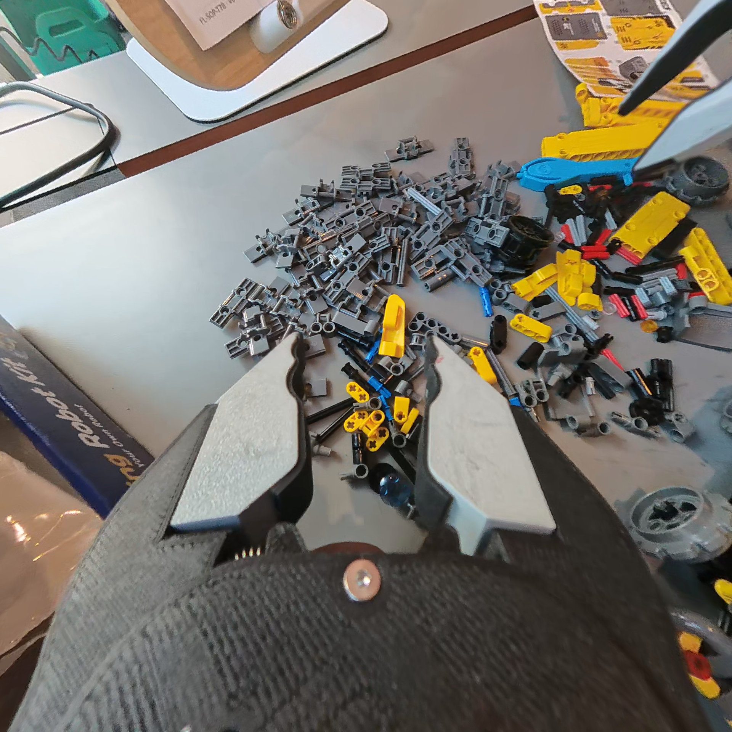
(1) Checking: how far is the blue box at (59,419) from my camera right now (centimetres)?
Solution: 13.8cm
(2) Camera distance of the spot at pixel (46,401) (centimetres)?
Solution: 14.4cm
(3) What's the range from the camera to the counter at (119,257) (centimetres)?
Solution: 22.3cm
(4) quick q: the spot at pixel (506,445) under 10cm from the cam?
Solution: yes
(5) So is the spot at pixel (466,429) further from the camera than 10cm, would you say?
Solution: no
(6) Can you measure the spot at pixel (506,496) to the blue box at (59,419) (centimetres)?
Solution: 18.2cm
